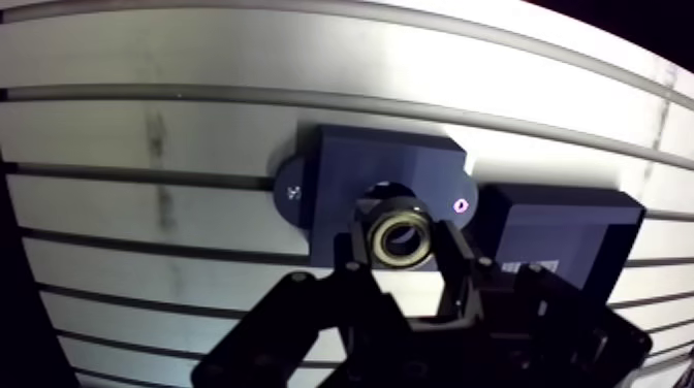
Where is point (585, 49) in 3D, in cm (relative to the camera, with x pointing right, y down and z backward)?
(15.6, -9.2, -19.5)

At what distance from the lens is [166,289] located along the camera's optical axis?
249 millimetres

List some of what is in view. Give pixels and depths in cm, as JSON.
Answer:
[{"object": "bearing", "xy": [401, 238], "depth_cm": 18.0}, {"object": "black tray", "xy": [563, 218], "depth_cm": 21.0}, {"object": "housing", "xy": [387, 165], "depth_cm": 19.6}, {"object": "worktop", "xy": [156, 62], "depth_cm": 18.6}]

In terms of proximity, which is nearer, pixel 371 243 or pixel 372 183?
pixel 371 243

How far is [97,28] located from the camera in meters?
0.173

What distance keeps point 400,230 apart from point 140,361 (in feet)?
0.811

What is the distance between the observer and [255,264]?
0.803 ft

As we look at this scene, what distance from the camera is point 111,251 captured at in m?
0.234

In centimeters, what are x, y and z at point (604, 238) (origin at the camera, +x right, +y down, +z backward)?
(20.9, 3.1, -25.0)

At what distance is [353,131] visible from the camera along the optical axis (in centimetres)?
20.0

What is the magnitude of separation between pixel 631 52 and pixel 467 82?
0.430 ft

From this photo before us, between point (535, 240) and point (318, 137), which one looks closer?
point (318, 137)

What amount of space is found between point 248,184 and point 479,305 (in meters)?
0.154

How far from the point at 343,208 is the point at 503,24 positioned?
0.135 meters

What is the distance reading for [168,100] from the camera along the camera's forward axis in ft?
0.642

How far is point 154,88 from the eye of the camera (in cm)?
19.7

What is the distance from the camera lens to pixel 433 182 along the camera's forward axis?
7.92 inches

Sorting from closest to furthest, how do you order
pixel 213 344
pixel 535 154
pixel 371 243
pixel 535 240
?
pixel 371 243
pixel 535 154
pixel 535 240
pixel 213 344
